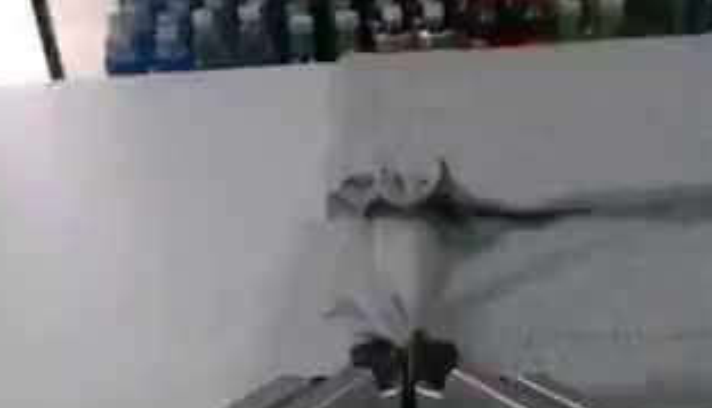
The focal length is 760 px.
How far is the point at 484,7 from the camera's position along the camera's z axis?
1182mm

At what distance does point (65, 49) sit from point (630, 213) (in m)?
1.833

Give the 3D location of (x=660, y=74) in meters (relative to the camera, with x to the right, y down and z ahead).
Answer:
(0.162, -0.070, 0.398)

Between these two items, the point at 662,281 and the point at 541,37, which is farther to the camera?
the point at 541,37

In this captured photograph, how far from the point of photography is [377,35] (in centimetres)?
119.8

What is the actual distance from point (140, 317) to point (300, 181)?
9.8 cm

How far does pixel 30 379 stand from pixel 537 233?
180mm

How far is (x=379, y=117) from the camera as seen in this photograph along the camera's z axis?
0.368 metres

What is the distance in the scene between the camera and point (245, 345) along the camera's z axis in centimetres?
24.1

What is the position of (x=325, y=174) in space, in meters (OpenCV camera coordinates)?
(-0.013, -0.013, 0.328)

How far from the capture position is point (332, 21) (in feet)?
4.091

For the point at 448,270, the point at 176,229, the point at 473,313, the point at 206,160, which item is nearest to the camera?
the point at 473,313

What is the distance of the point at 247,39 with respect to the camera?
3.901 ft

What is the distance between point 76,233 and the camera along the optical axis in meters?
0.300

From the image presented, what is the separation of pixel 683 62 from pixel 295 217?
244 mm

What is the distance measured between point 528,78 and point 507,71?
13 mm

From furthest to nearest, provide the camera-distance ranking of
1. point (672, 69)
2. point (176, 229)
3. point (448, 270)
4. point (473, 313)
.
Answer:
point (672, 69), point (176, 229), point (448, 270), point (473, 313)

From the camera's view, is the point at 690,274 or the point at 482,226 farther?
the point at 482,226

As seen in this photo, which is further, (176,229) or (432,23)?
(432,23)

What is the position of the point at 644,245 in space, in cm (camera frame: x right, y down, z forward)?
(10.1, 1.4, 26.5)

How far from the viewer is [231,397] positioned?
223mm

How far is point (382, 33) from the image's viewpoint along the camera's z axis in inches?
47.31

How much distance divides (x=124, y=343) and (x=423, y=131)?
0.172m
